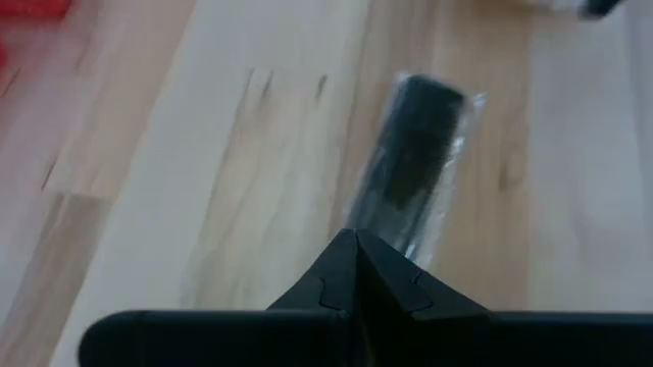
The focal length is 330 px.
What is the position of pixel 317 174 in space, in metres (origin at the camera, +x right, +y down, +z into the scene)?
(-0.005, -0.005, 0.143)

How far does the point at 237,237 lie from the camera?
13.7cm

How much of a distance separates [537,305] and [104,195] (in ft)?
0.61

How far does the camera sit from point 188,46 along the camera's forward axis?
17.4 cm

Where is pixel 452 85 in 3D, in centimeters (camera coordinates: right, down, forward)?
(5.7, -4.7, 15.2)

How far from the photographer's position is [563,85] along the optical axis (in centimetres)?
14.7

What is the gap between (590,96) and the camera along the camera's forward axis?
144 millimetres

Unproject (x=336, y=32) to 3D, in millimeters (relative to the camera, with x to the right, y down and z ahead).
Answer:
(4, -79, 168)

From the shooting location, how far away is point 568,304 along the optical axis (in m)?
0.12

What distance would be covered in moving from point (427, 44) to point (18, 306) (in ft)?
0.70

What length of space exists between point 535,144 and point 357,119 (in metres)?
0.08

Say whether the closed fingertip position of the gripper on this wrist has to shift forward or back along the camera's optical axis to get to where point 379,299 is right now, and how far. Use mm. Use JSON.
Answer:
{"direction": "back", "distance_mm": 34}

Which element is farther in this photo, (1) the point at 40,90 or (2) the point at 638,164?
(1) the point at 40,90

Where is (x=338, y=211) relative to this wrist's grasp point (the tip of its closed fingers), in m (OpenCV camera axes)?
(-0.006, -0.009, 0.028)

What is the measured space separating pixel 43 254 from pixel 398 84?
0.18 meters

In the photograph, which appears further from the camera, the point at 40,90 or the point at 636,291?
the point at 40,90

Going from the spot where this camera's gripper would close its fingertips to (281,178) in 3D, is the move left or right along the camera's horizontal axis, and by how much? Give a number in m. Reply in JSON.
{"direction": "left", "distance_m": 0.031}

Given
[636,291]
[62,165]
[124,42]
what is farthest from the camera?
[124,42]

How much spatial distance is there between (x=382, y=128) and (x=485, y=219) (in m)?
0.06

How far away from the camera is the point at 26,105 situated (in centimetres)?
17.1

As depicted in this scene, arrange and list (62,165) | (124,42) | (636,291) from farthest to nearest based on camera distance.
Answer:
(124,42), (62,165), (636,291)

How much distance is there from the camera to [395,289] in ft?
0.23

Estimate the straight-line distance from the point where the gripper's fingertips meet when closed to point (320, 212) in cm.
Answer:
3.2

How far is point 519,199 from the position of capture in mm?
132

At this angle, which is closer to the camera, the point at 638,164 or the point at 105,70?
the point at 638,164

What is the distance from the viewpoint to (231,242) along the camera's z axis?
5.39 inches
